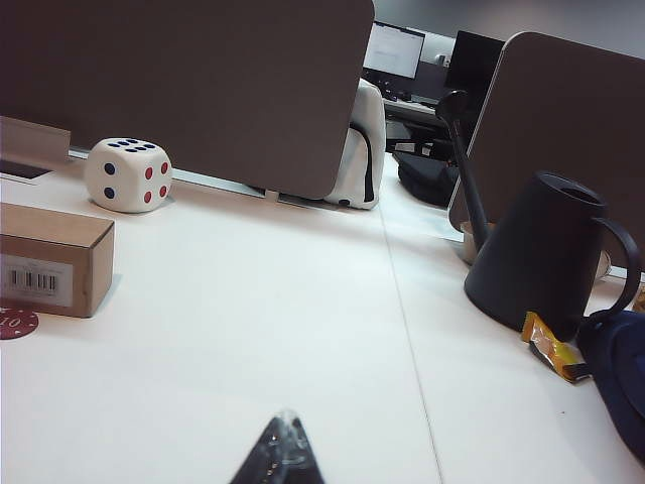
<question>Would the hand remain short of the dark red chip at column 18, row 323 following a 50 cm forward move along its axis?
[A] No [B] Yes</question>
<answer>[A] No</answer>
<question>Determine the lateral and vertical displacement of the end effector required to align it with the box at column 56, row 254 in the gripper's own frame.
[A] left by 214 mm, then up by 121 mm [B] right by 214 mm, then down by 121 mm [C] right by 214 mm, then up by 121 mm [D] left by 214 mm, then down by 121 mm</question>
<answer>[D] left by 214 mm, then down by 121 mm</answer>
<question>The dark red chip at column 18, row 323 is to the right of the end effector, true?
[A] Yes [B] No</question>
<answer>[B] No</answer>
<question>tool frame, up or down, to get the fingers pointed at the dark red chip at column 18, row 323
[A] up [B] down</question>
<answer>[B] down</answer>
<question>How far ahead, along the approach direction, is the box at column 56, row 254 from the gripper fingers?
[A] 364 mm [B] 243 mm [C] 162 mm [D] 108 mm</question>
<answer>[B] 243 mm</answer>
